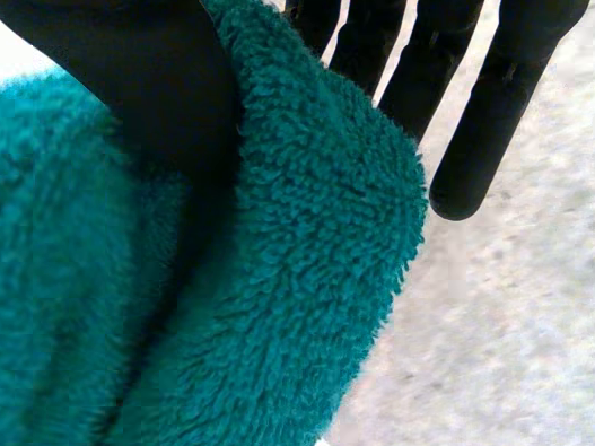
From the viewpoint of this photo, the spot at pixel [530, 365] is 52.4 centimetres away.
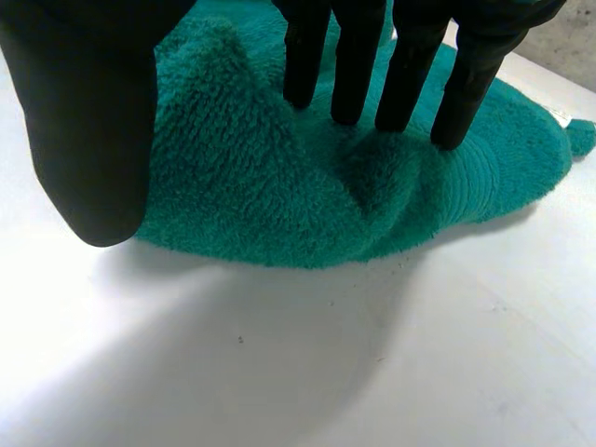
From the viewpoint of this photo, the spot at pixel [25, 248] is 18.2 centimetres away.
